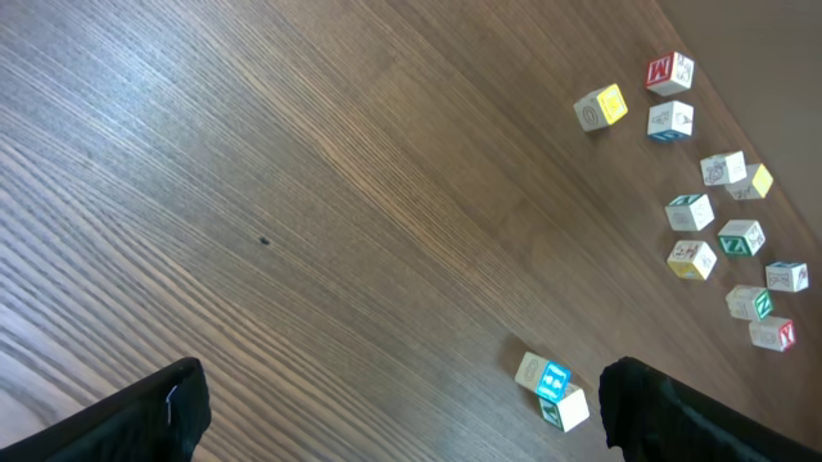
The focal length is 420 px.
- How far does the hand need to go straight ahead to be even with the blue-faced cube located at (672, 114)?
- Approx. 0.355 m
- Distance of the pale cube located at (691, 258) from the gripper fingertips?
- Approx. 0.443 m
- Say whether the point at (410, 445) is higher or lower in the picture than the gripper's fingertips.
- Lower
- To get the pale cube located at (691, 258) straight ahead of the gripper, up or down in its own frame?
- Down
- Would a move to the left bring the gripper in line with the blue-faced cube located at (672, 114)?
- No
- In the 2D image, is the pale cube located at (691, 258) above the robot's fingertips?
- Yes
